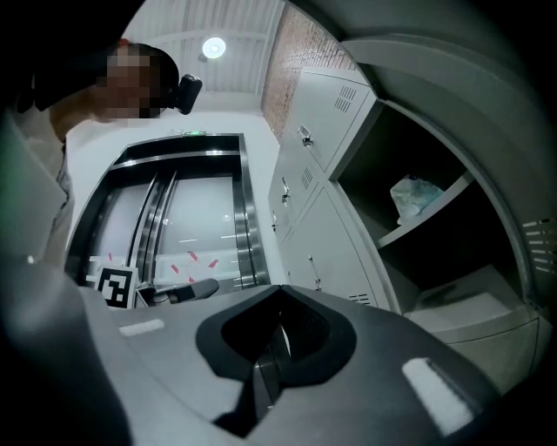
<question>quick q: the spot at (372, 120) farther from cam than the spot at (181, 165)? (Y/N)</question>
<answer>N</answer>
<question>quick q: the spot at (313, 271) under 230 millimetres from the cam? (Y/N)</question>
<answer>N</answer>
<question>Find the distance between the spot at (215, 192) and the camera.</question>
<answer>1224 millimetres</answer>
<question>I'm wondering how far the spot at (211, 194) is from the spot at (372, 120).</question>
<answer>1327 millimetres</answer>
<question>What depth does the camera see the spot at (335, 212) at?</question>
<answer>342 millimetres</answer>
